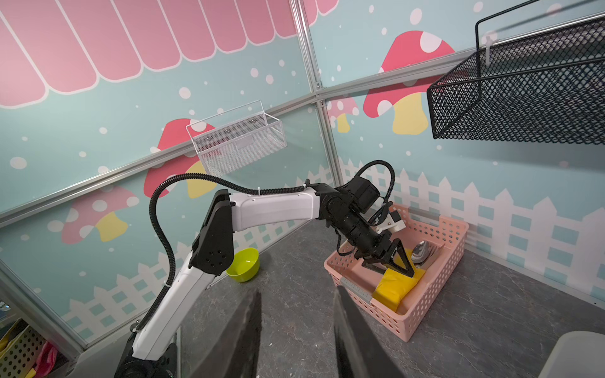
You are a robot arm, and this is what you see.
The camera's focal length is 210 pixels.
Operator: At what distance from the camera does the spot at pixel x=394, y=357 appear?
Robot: Maybe 393 mm.
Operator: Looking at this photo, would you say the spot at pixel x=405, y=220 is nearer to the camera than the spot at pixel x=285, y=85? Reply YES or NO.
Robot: YES.
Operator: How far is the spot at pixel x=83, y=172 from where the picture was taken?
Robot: Around 565 mm.
